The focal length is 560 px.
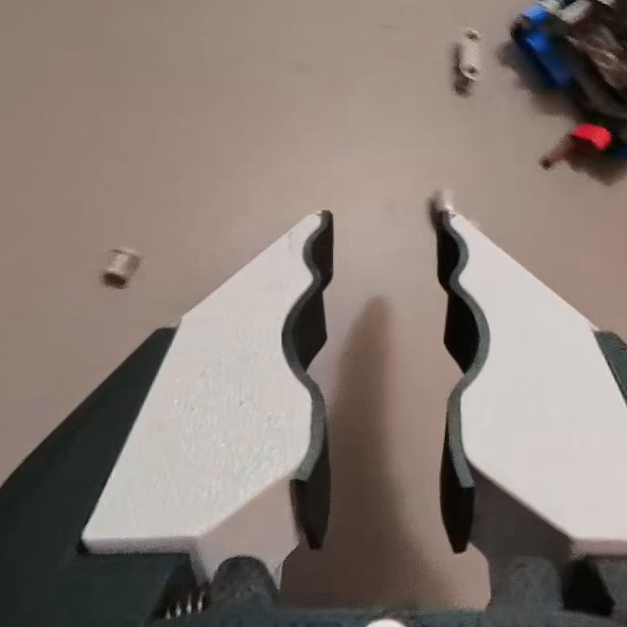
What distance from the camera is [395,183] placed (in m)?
0.192

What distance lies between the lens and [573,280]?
0.196m

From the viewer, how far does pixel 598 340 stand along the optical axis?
0.282 ft

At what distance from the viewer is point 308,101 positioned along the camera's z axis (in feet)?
0.631

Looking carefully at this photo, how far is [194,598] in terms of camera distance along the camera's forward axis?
0.070m

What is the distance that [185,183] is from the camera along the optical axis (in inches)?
7.04

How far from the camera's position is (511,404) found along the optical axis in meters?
0.078

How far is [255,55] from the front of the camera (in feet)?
0.632
